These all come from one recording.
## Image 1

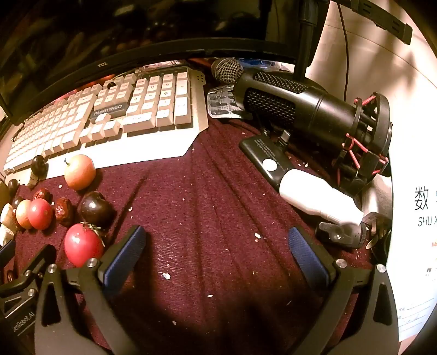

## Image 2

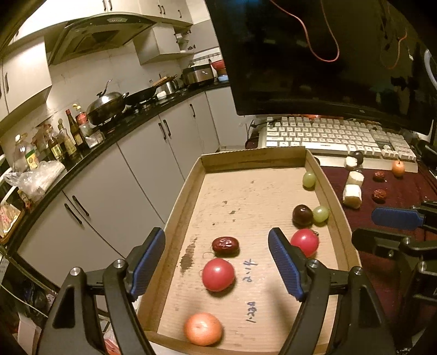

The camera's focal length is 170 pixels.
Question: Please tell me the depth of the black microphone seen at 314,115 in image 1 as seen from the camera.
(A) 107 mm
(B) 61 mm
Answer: (A) 107 mm

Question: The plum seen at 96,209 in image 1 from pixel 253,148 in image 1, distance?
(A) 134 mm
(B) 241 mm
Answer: (A) 134 mm

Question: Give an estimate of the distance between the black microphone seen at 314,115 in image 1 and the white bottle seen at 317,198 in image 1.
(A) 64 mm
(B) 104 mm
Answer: (A) 64 mm

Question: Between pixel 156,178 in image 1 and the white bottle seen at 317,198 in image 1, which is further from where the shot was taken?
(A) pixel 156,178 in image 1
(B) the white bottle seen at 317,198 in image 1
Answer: (A) pixel 156,178 in image 1

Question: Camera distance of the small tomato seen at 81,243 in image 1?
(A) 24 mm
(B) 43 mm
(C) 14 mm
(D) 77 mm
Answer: (D) 77 mm

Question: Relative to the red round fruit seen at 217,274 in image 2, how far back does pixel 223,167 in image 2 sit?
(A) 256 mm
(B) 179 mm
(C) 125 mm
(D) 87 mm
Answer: (B) 179 mm

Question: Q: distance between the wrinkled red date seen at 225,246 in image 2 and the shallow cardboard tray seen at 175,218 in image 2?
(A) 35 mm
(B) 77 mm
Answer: (B) 77 mm

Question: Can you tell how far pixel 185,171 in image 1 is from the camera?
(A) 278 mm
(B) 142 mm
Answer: (B) 142 mm

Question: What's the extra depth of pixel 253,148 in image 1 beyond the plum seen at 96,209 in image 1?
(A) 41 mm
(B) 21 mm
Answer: (A) 41 mm

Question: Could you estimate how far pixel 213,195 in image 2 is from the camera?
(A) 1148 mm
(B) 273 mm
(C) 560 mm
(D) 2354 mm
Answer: (B) 273 mm

